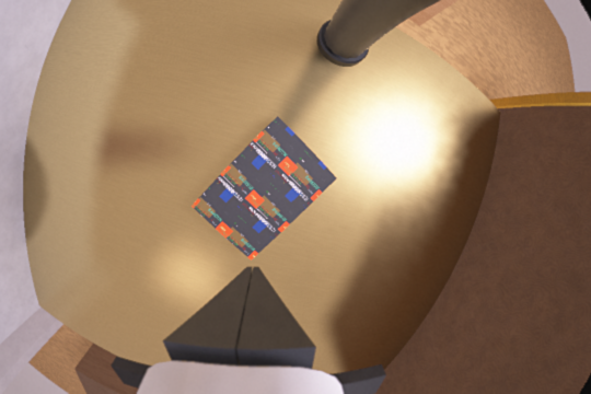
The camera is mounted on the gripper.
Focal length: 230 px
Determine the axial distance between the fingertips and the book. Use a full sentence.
Looking down the gripper's axis, the fingertips are behind the book by 21.5 centimetres.
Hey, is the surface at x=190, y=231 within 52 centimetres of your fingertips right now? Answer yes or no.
yes
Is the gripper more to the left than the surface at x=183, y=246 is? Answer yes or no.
no
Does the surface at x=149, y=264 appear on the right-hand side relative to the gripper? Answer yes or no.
no
